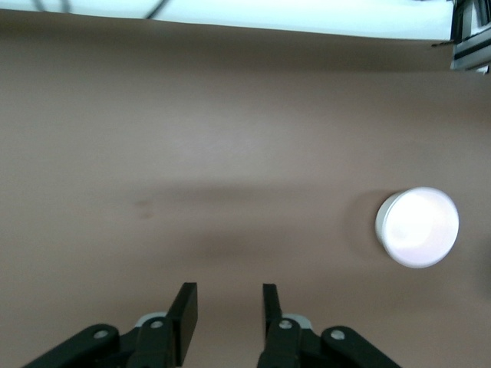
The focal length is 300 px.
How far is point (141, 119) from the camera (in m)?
0.448
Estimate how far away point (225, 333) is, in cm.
49.0
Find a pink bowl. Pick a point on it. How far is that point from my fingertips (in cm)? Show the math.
Where the fingertips would meet: at (229, 299), depth ~ 16.4 cm
Pink bowl: at (417, 227), depth ~ 49.5 cm
Ahead = object depth - fingertip depth = 49.5 - 16.4 = 33.1 cm
Right of the fingertips ~ 29.5 cm
Down from the fingertips ~ 0.5 cm
Straight-line distance = sqrt(ahead**2 + right**2 + down**2) = sqrt(33.1**2 + 29.5**2 + 0.5**2) = 44.3 cm
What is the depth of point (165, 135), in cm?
45.3
